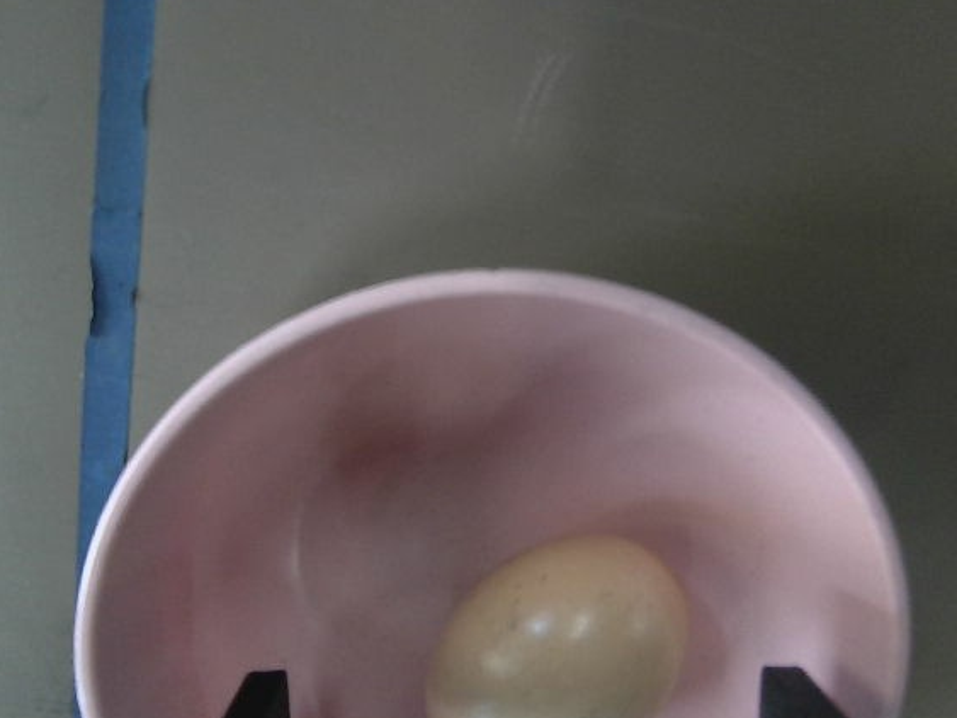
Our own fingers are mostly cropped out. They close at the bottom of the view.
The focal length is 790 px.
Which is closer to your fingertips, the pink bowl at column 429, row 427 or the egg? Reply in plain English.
Of the pink bowl and the egg, the one closer to the gripper's fingertips is the egg.
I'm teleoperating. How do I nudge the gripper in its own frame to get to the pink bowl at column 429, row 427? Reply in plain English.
In the end effector's own frame, reaching the pink bowl at column 429, row 427 takes a move of 1.8 cm left, 5.3 cm up and 0.6 cm forward.
